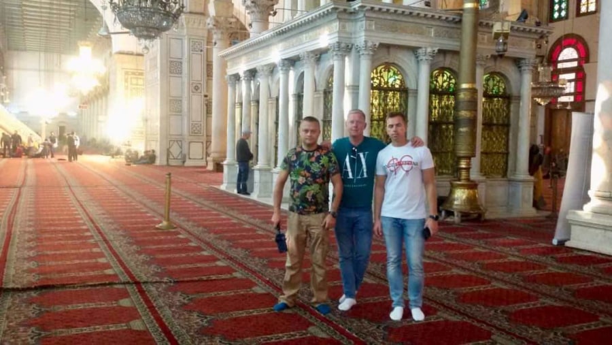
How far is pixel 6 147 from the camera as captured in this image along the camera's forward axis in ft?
85.7

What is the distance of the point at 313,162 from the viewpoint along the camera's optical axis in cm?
395

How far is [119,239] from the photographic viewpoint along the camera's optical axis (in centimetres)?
671

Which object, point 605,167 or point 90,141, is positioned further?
point 90,141

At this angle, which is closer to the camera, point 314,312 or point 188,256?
point 314,312

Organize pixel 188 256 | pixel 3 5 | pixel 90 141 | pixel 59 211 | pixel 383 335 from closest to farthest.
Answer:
pixel 383 335, pixel 188 256, pixel 59 211, pixel 3 5, pixel 90 141

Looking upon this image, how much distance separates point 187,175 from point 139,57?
1201 cm

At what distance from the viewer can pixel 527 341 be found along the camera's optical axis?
3584 mm

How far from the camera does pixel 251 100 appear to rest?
12578 millimetres

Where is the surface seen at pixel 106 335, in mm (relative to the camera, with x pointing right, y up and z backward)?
(-1184, -964, -3537)

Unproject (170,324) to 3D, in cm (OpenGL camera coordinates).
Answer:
(-86, -96, -376)

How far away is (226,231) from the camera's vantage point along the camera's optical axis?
753cm

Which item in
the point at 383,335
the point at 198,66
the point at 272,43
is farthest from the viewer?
the point at 198,66

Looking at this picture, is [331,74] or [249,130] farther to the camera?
[249,130]

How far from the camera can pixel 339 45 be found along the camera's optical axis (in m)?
8.78

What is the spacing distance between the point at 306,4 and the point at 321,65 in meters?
3.36

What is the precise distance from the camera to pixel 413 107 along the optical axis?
934cm

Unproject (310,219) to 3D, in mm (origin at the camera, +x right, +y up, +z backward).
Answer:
(30, -314, -3984)

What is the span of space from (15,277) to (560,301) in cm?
429

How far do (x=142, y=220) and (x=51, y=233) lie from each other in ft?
4.63

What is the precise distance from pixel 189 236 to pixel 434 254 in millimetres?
2849

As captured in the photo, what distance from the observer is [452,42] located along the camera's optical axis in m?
9.30

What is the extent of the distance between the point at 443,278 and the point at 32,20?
3464 centimetres
